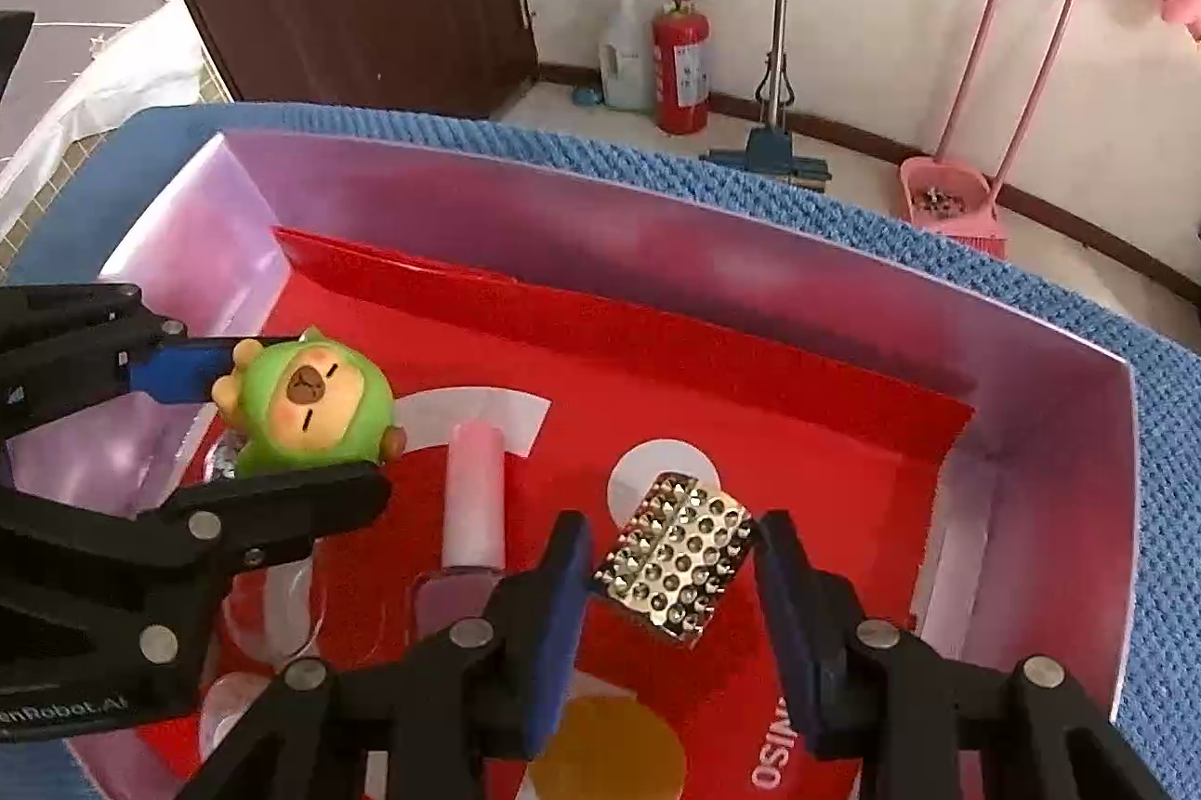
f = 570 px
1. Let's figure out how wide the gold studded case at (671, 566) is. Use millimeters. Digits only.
24
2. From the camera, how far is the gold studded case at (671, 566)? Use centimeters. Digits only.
10.8
